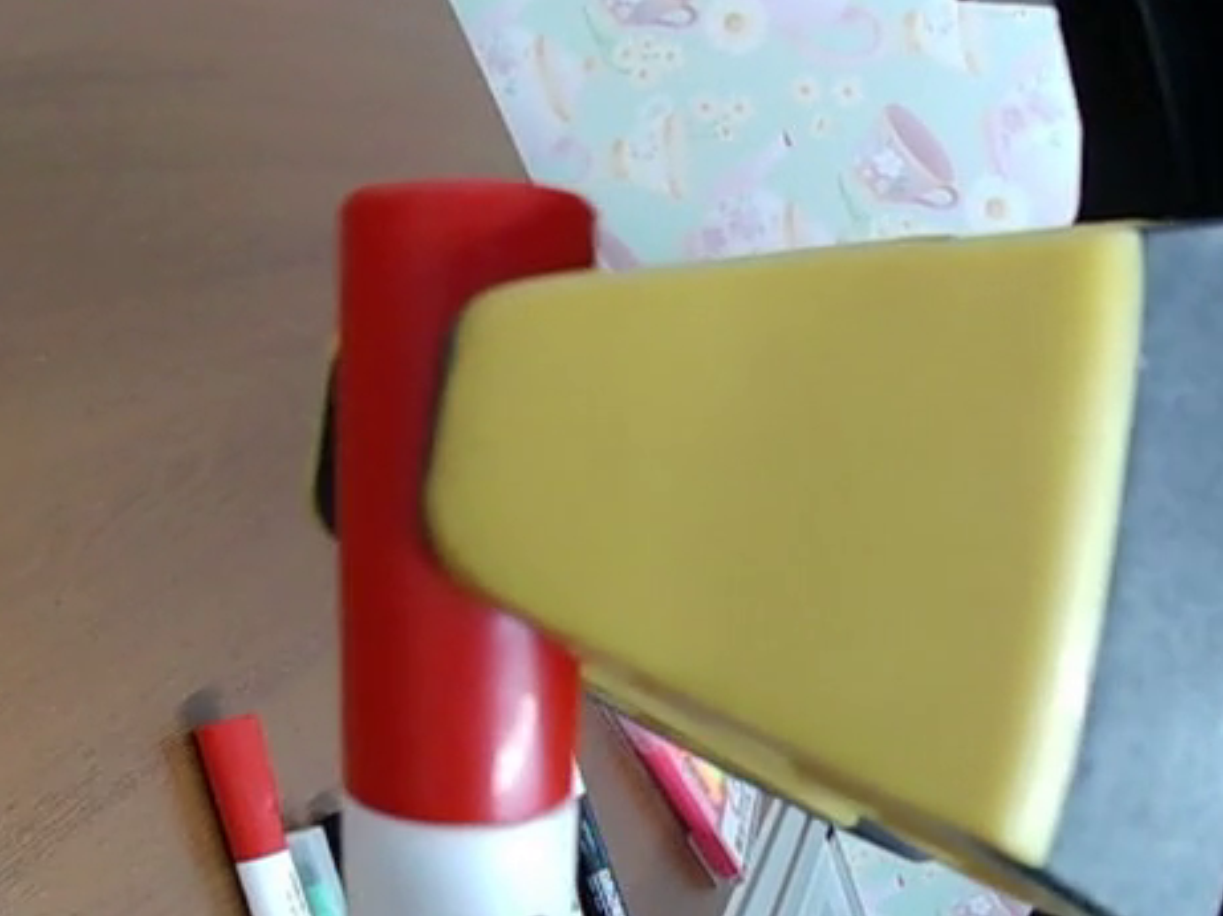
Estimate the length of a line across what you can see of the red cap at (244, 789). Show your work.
Physical size ≈ 3.7 cm
Opposite edges: (225, 721), (264, 857)
Size in the image = √((264 − 225)² + (857 − 721)²) = 141 px
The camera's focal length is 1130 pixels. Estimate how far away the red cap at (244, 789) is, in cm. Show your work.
Distance = focal length × physical size ÷ size in the image = 1130 × 3.7 ÷ 141 = 29.7 cm
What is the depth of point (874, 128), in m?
0.603
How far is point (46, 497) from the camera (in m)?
0.270
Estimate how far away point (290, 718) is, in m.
0.327
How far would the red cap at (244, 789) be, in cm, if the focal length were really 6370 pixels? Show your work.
Distance = focal length × physical size ÷ size in the image = 6370 × 3.7 ÷ 141 = 167.2 cm
